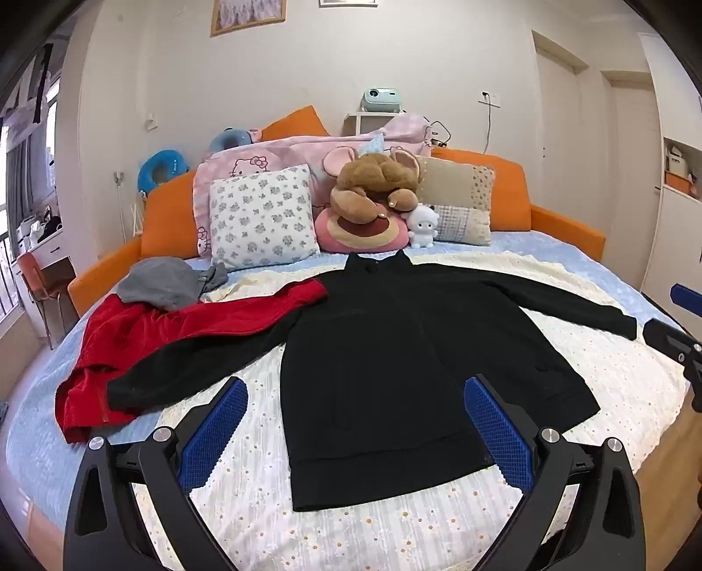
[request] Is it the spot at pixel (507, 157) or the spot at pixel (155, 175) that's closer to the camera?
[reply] The spot at pixel (155, 175) is nearer.
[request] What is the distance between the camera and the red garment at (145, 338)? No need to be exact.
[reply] The red garment at (145, 338) sits about 47 cm away.
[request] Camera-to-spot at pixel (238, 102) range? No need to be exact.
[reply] 106 cm, roughly.
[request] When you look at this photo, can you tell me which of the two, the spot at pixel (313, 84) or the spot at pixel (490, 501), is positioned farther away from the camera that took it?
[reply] Probably the spot at pixel (313, 84).
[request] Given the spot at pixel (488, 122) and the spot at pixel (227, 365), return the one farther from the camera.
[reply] Farther: the spot at pixel (488, 122)
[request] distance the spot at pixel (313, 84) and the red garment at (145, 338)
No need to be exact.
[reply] It comes to 138 cm.
